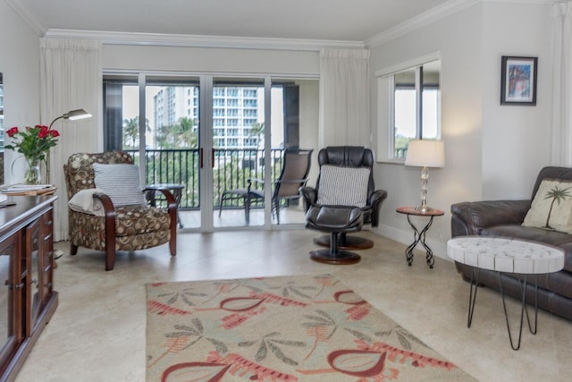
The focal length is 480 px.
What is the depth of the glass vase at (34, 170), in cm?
398.0
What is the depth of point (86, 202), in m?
4.312
